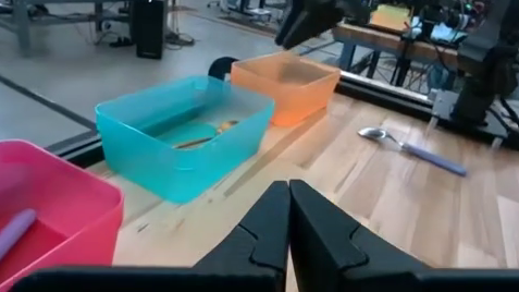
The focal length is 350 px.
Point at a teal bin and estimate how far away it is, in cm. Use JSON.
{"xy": [171, 114], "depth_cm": 45.8}
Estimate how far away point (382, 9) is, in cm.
218.8
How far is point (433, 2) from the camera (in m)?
1.64
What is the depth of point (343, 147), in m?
0.52
